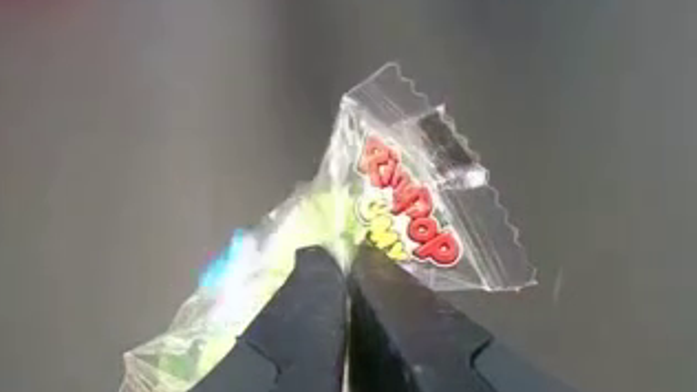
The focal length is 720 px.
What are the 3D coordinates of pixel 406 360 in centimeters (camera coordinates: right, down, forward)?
(0.5, 1.6, 7.1)

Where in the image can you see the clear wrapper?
[358,223]

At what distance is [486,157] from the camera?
0.386m

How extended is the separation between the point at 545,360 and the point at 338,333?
0.977ft

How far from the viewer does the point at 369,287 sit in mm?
89

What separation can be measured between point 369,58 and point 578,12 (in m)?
0.119

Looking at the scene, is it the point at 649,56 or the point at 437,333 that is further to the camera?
the point at 649,56

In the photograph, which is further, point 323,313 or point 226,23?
point 226,23

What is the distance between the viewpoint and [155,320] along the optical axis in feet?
1.174

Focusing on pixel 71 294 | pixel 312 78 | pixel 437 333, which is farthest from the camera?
pixel 312 78

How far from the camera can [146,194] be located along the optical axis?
0.379 m

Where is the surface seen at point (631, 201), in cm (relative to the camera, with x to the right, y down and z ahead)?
(13.9, 0.2, 37.9)

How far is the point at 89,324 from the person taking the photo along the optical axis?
0.357 metres

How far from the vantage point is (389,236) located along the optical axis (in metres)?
0.105

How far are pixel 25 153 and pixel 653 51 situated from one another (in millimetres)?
352

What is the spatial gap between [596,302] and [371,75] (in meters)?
0.162

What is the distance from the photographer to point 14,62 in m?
0.406

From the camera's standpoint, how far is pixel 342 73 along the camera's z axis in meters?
0.403
